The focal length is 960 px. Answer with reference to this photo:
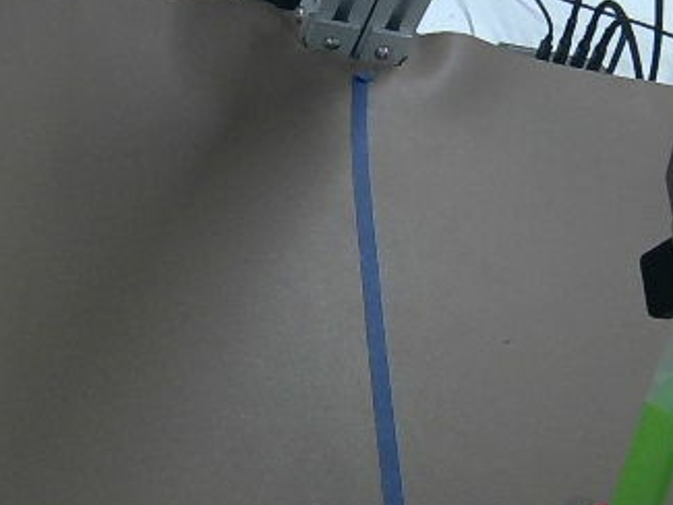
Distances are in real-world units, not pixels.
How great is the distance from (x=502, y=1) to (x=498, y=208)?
338mm

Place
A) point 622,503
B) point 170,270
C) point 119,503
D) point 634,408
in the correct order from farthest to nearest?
point 634,408 → point 170,270 → point 119,503 → point 622,503

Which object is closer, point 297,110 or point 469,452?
point 469,452

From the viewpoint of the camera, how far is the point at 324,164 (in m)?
0.534

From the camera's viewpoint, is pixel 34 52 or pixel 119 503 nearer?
pixel 119 503

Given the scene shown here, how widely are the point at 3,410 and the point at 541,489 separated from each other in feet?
0.835

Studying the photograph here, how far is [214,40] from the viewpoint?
558 millimetres

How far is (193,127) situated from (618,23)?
384 millimetres

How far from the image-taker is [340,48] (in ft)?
1.885

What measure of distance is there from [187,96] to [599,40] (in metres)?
0.409

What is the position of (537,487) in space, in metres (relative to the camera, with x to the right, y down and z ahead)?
(0.098, 0.115, 0.467)

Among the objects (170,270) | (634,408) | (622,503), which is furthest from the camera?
(634,408)

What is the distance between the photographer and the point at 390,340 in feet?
1.595

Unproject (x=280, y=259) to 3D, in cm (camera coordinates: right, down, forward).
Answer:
(-2.9, 0.4, 49.2)

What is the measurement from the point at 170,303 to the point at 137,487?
0.305 ft

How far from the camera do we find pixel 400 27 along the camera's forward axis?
1.867ft

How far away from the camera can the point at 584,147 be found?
0.607 metres

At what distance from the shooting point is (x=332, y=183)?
52.9 cm

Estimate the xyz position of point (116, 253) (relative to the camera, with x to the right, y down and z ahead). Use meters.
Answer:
(-0.106, 0.001, 0.465)

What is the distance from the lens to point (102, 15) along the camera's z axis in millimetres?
542

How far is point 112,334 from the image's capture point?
1.449 ft

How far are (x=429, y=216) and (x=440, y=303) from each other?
0.182 feet
